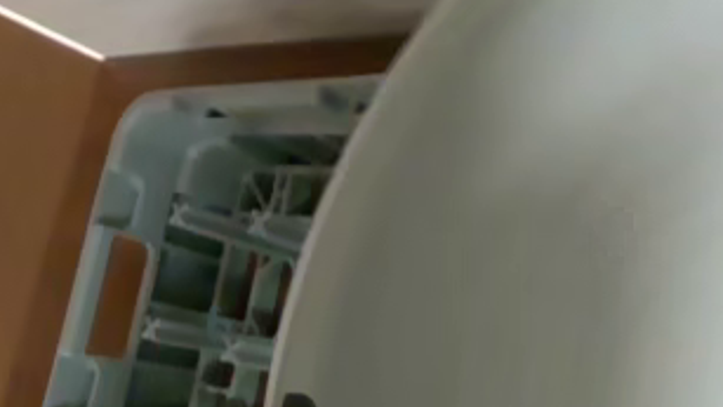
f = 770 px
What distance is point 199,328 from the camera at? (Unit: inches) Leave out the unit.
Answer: 16.9
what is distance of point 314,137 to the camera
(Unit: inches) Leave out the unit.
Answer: 15.1
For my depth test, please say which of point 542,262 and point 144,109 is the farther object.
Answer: point 144,109
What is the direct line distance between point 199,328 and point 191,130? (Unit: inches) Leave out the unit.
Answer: 4.5
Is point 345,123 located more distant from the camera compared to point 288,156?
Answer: Nope
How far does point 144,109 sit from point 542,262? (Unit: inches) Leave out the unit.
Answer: 12.2
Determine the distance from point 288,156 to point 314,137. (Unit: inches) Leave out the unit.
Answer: 2.1
